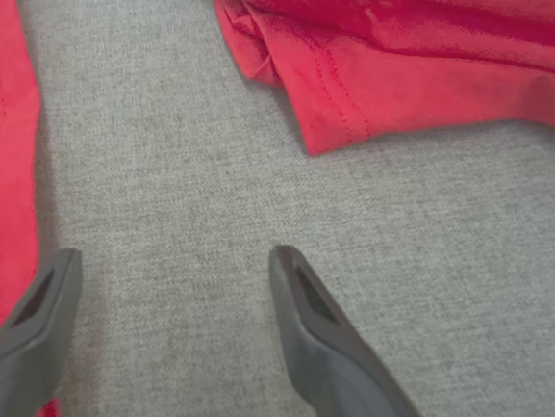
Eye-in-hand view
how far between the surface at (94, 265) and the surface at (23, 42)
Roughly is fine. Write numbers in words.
Ten centimetres
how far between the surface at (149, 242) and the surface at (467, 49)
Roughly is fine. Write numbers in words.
Ten centimetres
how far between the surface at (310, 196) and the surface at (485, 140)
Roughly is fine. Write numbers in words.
Six centimetres
